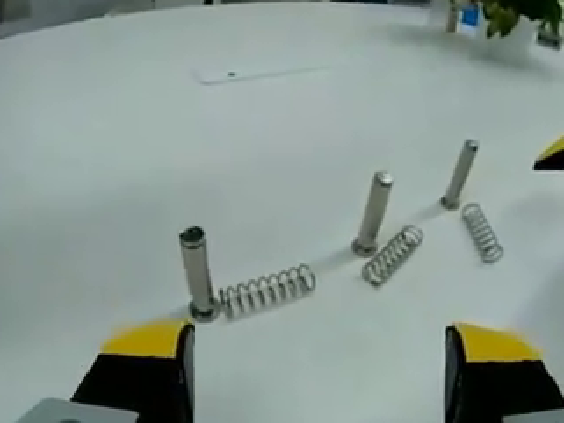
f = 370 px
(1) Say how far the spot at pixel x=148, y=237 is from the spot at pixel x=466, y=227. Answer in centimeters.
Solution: 22.8 cm.
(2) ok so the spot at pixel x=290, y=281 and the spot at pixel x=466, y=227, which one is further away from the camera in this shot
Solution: The spot at pixel x=466, y=227.
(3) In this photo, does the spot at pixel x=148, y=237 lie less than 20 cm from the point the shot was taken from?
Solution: No.
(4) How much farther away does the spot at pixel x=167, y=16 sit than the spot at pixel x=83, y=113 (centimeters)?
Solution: 43.6 cm.
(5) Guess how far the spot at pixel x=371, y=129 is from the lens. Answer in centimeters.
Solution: 37.4 cm.
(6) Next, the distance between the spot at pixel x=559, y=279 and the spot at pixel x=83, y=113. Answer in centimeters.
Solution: 48.1 cm.
